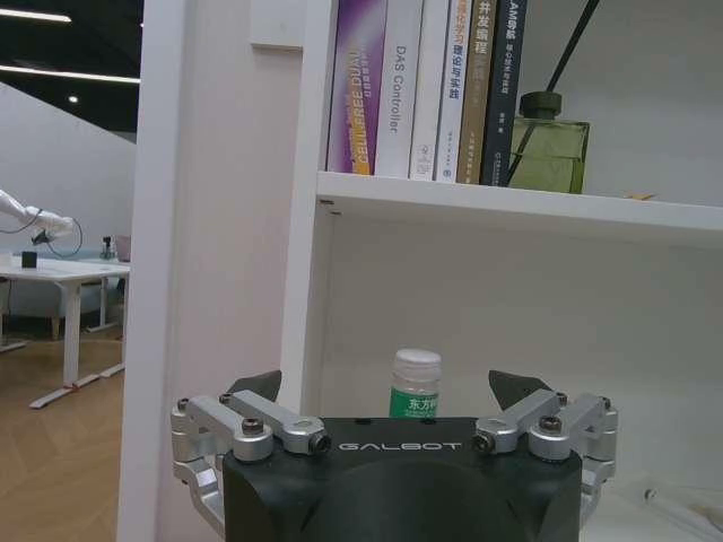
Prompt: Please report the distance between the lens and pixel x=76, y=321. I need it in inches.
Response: 102.3

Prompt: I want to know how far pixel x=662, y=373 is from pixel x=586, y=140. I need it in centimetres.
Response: 35.1

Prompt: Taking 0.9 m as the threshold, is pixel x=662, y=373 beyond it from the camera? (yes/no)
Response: no

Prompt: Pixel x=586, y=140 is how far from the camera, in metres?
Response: 0.448

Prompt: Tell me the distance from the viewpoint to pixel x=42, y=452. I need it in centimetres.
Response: 198.3

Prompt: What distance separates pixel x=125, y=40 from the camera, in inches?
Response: 204.3

